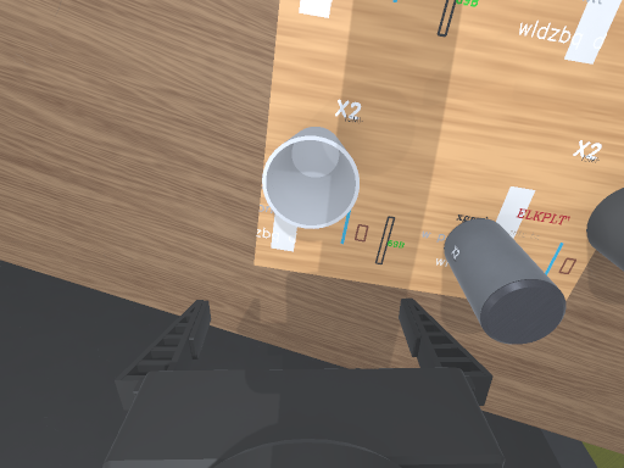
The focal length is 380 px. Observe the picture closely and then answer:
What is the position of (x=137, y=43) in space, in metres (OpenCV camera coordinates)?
(-0.156, -0.171, 0.336)

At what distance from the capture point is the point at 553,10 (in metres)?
0.309

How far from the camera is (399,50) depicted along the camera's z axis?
328 mm

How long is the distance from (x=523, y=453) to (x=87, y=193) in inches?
40.69

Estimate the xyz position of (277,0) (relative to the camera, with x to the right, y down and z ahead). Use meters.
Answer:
(-0.029, -0.196, 0.316)

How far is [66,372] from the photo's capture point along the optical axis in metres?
0.657

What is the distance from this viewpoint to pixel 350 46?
32.9 centimetres

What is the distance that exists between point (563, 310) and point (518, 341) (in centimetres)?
4.3

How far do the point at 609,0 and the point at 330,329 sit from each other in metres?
0.415

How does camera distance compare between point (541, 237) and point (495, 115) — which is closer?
point (495, 115)

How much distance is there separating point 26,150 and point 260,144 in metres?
0.243

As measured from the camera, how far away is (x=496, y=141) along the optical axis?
14.15 inches

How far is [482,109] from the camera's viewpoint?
347 mm

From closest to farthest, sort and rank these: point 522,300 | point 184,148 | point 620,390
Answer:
point 522,300 → point 184,148 → point 620,390

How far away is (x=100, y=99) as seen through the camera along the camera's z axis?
1.182 ft

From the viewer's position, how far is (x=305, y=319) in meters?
0.470

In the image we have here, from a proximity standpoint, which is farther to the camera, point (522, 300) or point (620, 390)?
point (620, 390)
